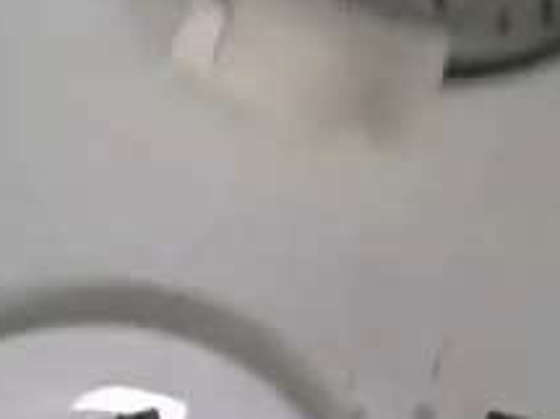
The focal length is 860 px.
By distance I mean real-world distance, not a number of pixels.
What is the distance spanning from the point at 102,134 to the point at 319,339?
17.4 centimetres

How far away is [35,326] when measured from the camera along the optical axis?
469 millimetres

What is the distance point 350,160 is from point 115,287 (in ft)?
0.53

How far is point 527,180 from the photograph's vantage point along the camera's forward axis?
1.813 ft

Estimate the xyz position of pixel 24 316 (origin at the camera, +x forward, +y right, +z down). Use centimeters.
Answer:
(46.7, -14.0, 5.9)

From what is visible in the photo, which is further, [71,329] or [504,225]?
[504,225]

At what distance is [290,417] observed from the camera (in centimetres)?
48.6

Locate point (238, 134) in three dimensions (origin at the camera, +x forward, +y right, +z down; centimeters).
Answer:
(50.7, -2.5, -4.4)

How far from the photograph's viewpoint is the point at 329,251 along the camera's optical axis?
1.690ft

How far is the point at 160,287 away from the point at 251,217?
6.7 cm

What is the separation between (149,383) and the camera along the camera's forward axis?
46.3 cm

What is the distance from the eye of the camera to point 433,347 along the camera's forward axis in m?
0.53

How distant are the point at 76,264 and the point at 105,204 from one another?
37mm

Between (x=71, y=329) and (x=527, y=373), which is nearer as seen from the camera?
(x=71, y=329)

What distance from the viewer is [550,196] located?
55.6cm

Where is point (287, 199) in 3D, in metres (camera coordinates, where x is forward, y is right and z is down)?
(0.511, 0.005, -0.006)

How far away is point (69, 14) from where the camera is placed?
1.603ft

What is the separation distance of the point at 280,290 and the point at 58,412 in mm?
143

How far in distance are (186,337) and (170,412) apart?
0.143 ft

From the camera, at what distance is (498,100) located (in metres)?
0.55
